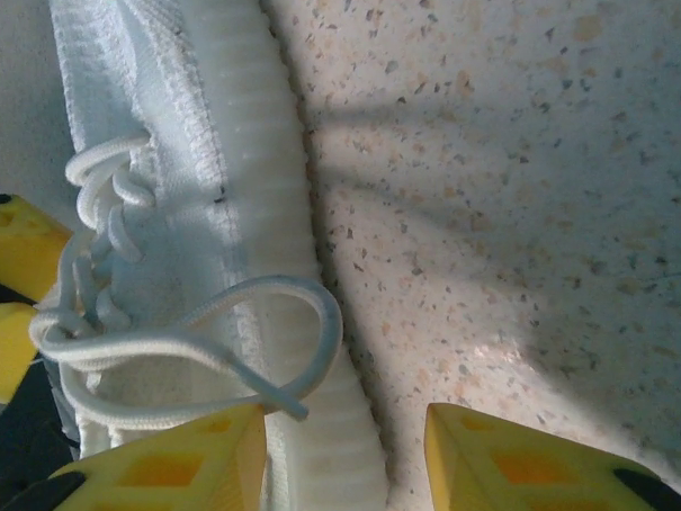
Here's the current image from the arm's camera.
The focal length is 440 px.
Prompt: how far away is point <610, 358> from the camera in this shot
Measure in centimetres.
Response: ~8.6 cm.

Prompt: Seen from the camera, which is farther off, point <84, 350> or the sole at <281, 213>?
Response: The sole at <281, 213>.

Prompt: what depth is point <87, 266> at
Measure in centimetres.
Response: ~13.1 cm.

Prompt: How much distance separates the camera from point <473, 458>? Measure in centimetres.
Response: ~6.6 cm.

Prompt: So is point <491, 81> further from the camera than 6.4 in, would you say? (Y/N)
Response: N.

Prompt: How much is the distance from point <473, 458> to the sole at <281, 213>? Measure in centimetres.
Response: ~8.0 cm.

